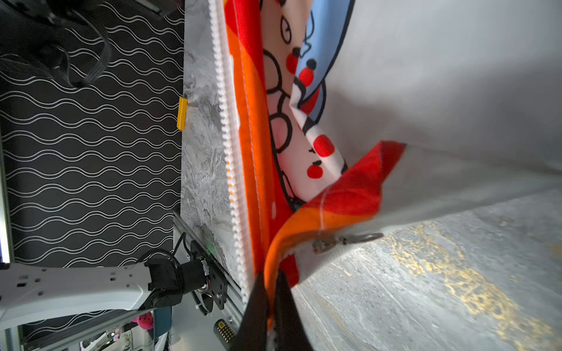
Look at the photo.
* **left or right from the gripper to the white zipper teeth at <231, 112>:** left
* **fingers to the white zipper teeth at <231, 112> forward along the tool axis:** 4 centimeters
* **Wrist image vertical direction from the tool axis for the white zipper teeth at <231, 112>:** up
